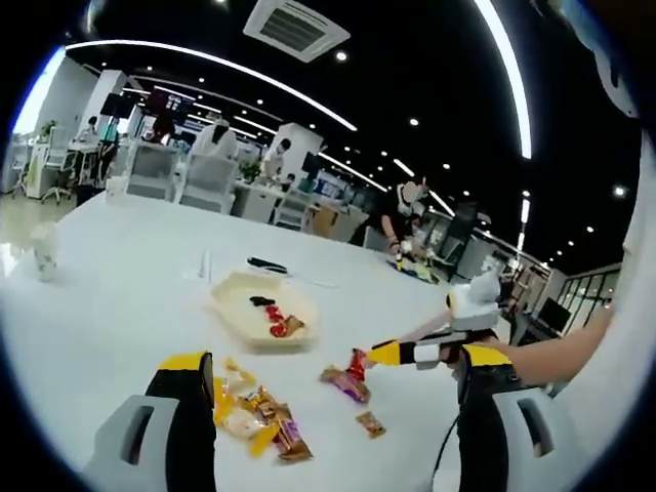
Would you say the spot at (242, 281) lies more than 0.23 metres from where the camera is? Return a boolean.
true
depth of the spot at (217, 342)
It's 0.3 metres away.
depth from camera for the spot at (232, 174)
Approximately 1.5 metres.
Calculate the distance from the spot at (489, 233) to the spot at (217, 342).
About 6.5 metres.
